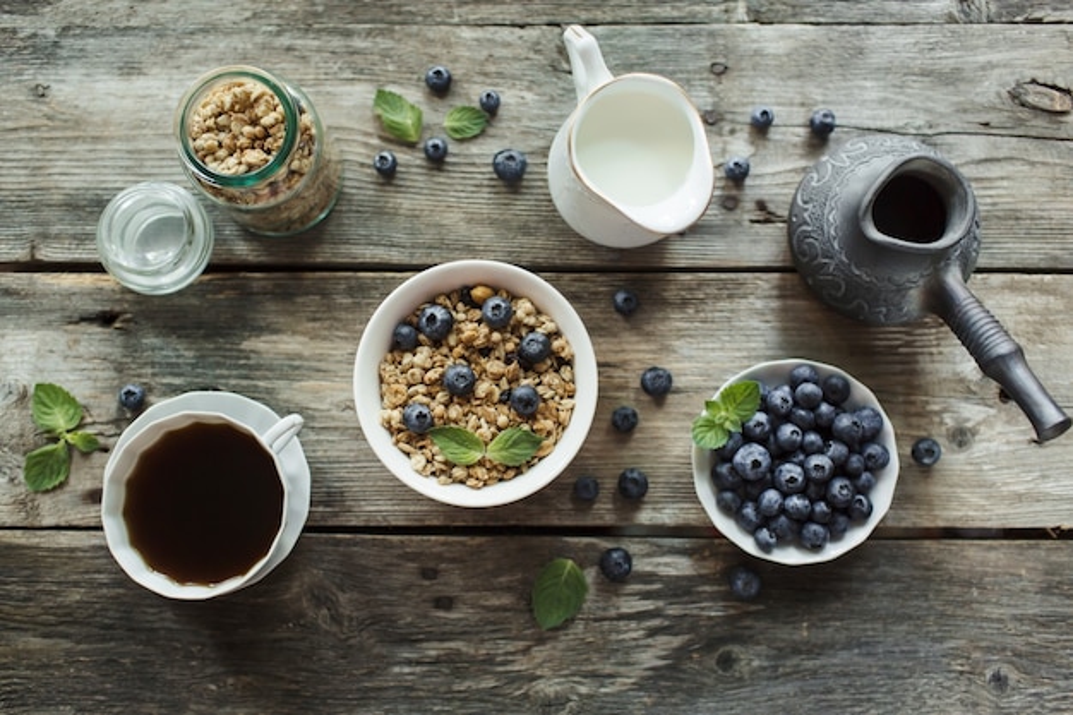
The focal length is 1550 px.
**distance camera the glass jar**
Maybe 78.0 centimeters.

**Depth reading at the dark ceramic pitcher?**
The depth is 74.9 centimeters.

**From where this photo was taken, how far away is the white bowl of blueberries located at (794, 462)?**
It's 80.1 centimeters away.

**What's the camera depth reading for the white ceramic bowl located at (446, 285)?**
Its depth is about 79.1 centimeters.

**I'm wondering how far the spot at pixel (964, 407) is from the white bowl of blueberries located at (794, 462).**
About 11.1 centimeters.

